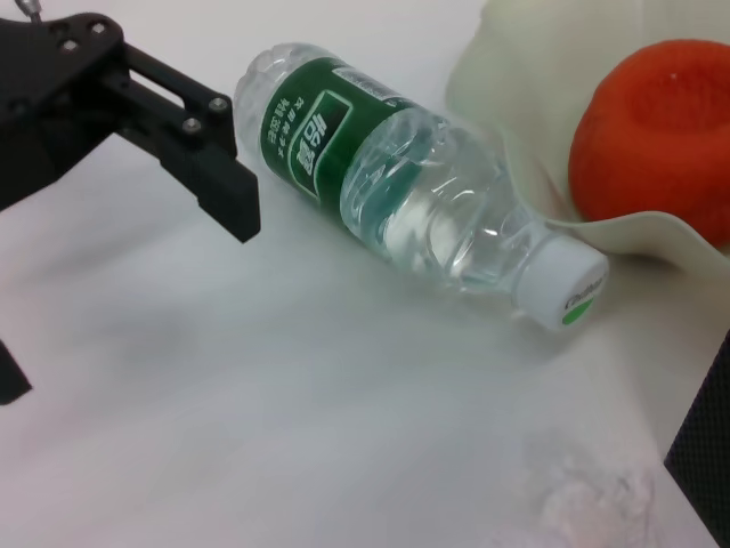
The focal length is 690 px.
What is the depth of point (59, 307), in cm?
30.6
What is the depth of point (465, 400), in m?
0.258
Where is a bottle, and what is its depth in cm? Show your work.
Position in the image: (419, 187)
Opposite edges: (385, 258), (451, 122)
Size in pixels = sqrt((451 - 385)^2 + (258 - 122)^2) = 151 px
Real size ≈ 5.9 cm
Depth = focal length * real size / size in pixels = 690 * 5.9 / 151 = 27.0 cm
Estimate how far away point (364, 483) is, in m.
0.242
